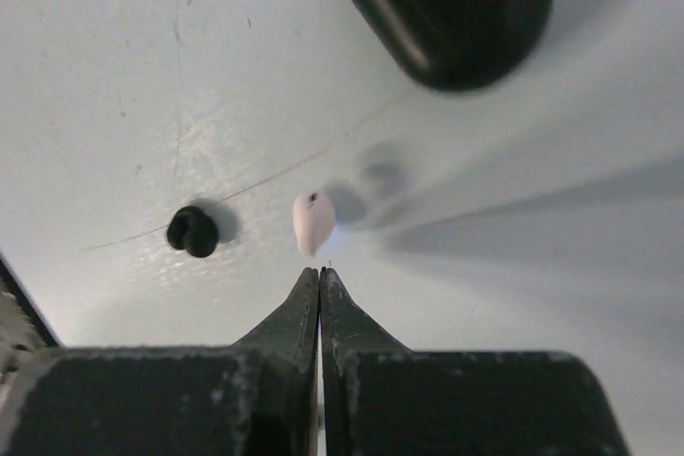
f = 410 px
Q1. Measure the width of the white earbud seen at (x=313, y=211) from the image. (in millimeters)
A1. 15 mm

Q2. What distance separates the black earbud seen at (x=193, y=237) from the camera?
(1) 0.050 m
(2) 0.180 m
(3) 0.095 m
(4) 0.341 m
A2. (2)

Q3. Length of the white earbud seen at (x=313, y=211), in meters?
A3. 0.024 m

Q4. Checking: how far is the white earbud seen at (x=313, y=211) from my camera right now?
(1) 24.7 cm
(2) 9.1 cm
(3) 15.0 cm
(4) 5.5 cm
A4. (3)

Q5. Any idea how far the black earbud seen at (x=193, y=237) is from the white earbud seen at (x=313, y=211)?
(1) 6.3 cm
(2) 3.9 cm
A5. (1)

